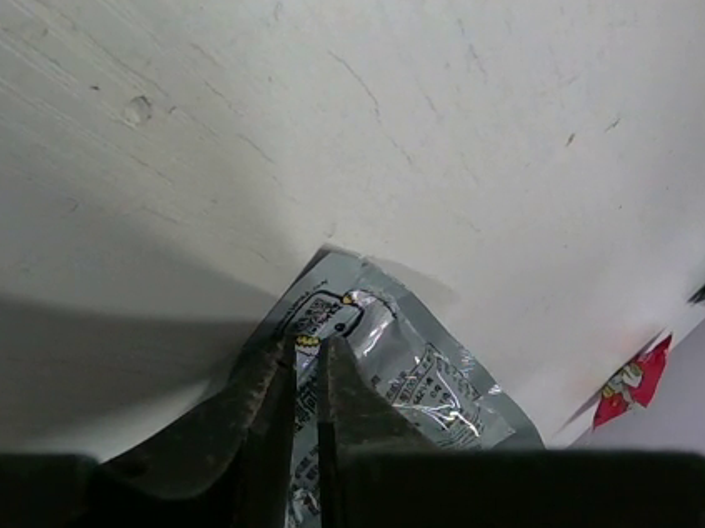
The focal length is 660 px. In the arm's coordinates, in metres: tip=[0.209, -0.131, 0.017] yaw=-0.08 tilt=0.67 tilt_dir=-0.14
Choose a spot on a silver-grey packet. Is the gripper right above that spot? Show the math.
Silver-grey packet: pixel (410, 360)
Going straight down, the gripper lands at: (303, 346)
Offset right in the picture ≈ 0.024 m
Offset up in the picture ≈ -0.017 m
Picture right, in the arm's axes = (cos(yaw), sin(yaw)) = (cos(-0.08), sin(-0.08)) = (0.997, -0.080)
Picture up, in the arm's axes = (-sin(yaw), cos(yaw)) = (0.080, 0.997)
Move = offset right * picture right + offset up * picture up = 0.024 * (0.997, -0.080) + (-0.017) * (0.080, 0.997) = (0.023, -0.019) m
Goal = tip + move = (0.209, -0.131) + (0.023, -0.019) = (0.232, -0.150) m
Distance to move = sqrt(0.023^2 + (-0.019)^2) = 0.030 m
Lined up (within 0.02 m)? 0.030 >= 0.02, so no
